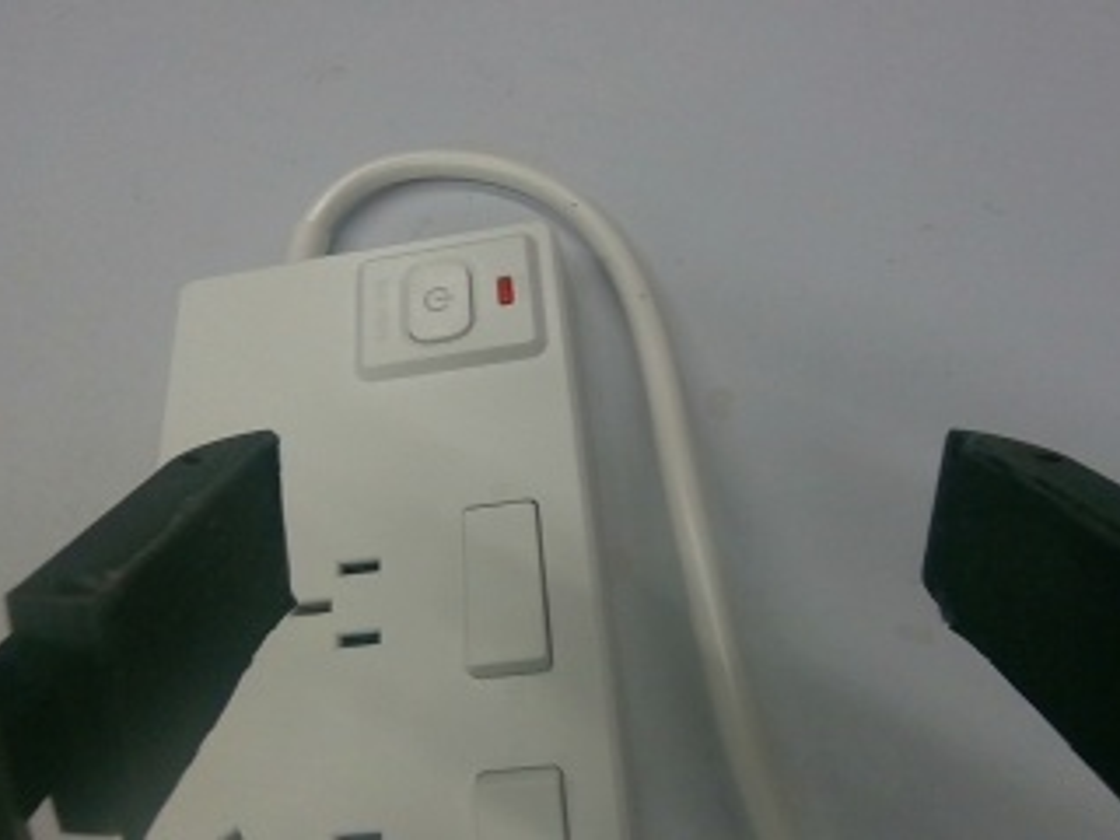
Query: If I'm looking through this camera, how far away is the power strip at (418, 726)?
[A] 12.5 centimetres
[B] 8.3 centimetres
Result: [A]
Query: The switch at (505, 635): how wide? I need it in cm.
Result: 1.3 centimetres
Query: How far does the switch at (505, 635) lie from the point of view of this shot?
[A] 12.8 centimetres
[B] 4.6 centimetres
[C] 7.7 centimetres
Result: [A]
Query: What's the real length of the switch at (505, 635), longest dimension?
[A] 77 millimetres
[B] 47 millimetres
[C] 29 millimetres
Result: [C]
